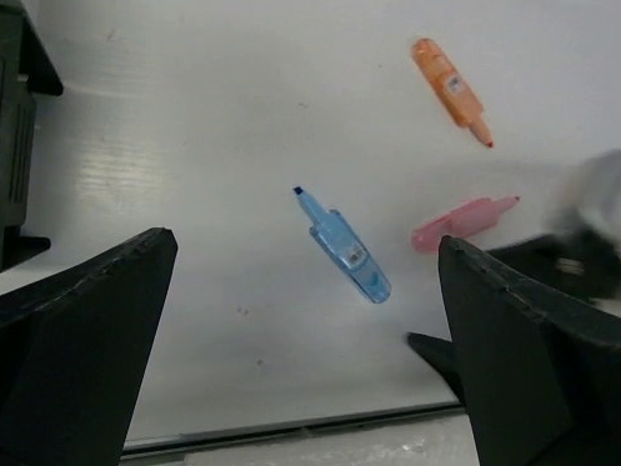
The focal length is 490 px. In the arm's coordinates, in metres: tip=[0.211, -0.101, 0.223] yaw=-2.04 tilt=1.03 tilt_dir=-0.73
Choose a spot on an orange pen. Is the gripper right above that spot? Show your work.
Orange pen: at (441, 74)
Where the gripper would land: (196, 237)
Gap right in the image ≈ 0.196 m
Gap up in the image ≈ 0.140 m
Image right, in the arm's axes = (cos(yaw), sin(yaw)) = (cos(-2.04), sin(-2.04)) = (-0.452, -0.892)
Image up, in the arm's axes = (-sin(yaw), cos(yaw)) = (0.892, -0.452)
Move = gap right · image right + gap up · image up = 0.196 · (-0.452, -0.892) + 0.140 · (0.892, -0.452) = (0.036, -0.238) m
Goal = tip + move = (0.211, -0.101) + (0.036, -0.238) = (0.247, -0.339) m
Distance to move = √(0.036² + (-0.238)²) = 0.241 m
Lined up (within 0.02 m)? 0.241 ≥ 0.02, so no
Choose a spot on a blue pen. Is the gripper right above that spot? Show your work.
Blue pen: at (330, 230)
Where the gripper would land: (196, 237)
Gap right in the image ≈ 0.097 m
Gap up in the image ≈ 0.007 m
Image right, in the arm's axes = (cos(yaw), sin(yaw)) = (cos(-2.04), sin(-2.04)) = (-0.452, -0.892)
Image up, in the arm's axes = (-sin(yaw), cos(yaw)) = (0.892, -0.452)
Move = gap right · image right + gap up · image up = 0.097 · (-0.452, -0.892) + 0.007 · (0.892, -0.452) = (-0.038, -0.090) m
Goal = tip + move = (0.211, -0.101) + (-0.038, -0.090) = (0.173, -0.191) m
Distance to move = √((-0.038)² + (-0.090)²) = 0.098 m
Lined up (within 0.02 m)? 0.098 ≥ 0.02, so no
